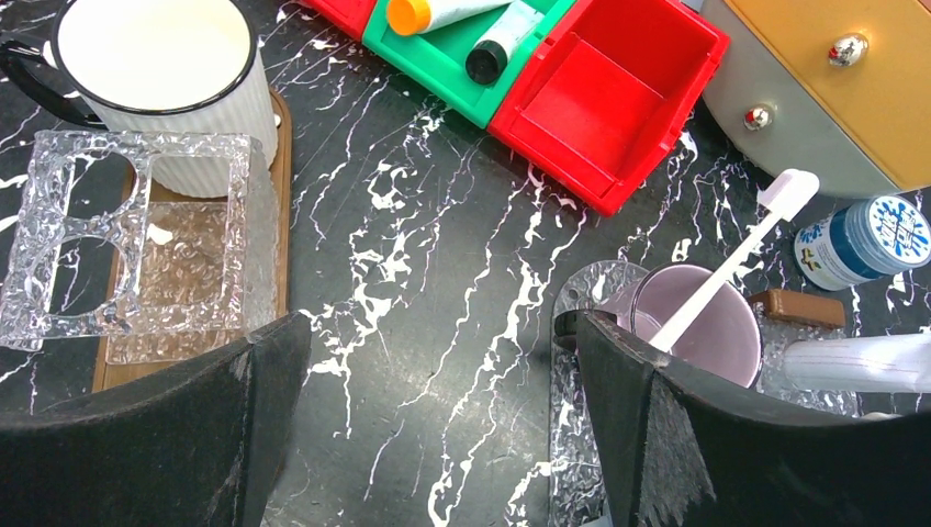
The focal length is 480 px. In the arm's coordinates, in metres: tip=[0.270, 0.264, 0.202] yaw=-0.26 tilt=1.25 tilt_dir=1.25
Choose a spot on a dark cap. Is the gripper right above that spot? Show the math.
Dark cap: pixel (483, 65)
Where the gripper would land: (401, 394)
Gap right in the picture ≈ 0.045 m
Gap up in the picture ≈ 0.226 m
Picture right, in the arm's axes = (cos(yaw), sin(yaw)) = (cos(-0.26), sin(-0.26)) = (0.966, -0.257)
Picture up, in the arm's axes = (-sin(yaw), cos(yaw)) = (0.257, 0.966)
Move = gap right · picture right + gap up · picture up = 0.045 · (0.966, -0.257) + 0.226 · (0.257, 0.966) = (0.102, 0.207) m
Goal = tip + move = (0.270, 0.264) + (0.102, 0.207) = (0.372, 0.471) m
Distance to move = √(0.102² + 0.207²) = 0.231 m
Lined up (within 0.02 m)? 0.231 ≥ 0.02, so no
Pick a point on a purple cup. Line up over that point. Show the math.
Purple cup: pixel (708, 328)
Where the gripper would land: (401, 394)
Gap right in the picture ≈ 0.193 m
Gap up in the picture ≈ 0.037 m
Picture right, in the arm's axes = (cos(yaw), sin(yaw)) = (cos(-0.26), sin(-0.26)) = (0.966, -0.257)
Picture up, in the arm's axes = (-sin(yaw), cos(yaw)) = (0.257, 0.966)
Move = gap right · picture right + gap up · picture up = 0.193 · (0.966, -0.257) + 0.037 · (0.257, 0.966) = (0.196, -0.014) m
Goal = tip + move = (0.270, 0.264) + (0.196, -0.014) = (0.466, 0.250) m
Distance to move = √(0.196² + (-0.014)²) = 0.196 m
Lined up already (within 0.02 m)? 0.196 ≥ 0.02, so no
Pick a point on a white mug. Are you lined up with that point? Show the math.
White mug: pixel (166, 78)
Where the gripper would land: (401, 394)
Gap right in the picture ≈ -0.127 m
Gap up in the picture ≈ 0.130 m
Picture right, in the arm's axes = (cos(yaw), sin(yaw)) = (cos(-0.26), sin(-0.26)) = (0.966, -0.257)
Picture up, in the arm's axes = (-sin(yaw), cos(yaw)) = (0.257, 0.966)
Move = gap right · picture right + gap up · picture up = -0.127 · (0.966, -0.257) + 0.130 · (0.257, 0.966) = (-0.089, 0.158) m
Goal = tip + move = (0.270, 0.264) + (-0.089, 0.158) = (0.181, 0.422) m
Distance to move = √((-0.089)² + 0.158²) = 0.181 m
Lined up (within 0.02 m)? 0.181 ≥ 0.02, so no
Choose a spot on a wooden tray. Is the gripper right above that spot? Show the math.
Wooden tray: pixel (281, 155)
Where the gripper would land: (401, 394)
Gap right in the picture ≈ -0.092 m
Gap up in the picture ≈ 0.156 m
Picture right, in the arm's axes = (cos(yaw), sin(yaw)) = (cos(-0.26), sin(-0.26)) = (0.966, -0.257)
Picture up, in the arm's axes = (-sin(yaw), cos(yaw)) = (0.257, 0.966)
Move = gap right · picture right + gap up · picture up = -0.092 · (0.966, -0.257) + 0.156 · (0.257, 0.966) = (-0.049, 0.174) m
Goal = tip + move = (0.270, 0.264) + (-0.049, 0.174) = (0.221, 0.438) m
Distance to move = √((-0.049)² + 0.174²) = 0.181 m
Lined up (within 0.02 m)? 0.181 ≥ 0.02, so no
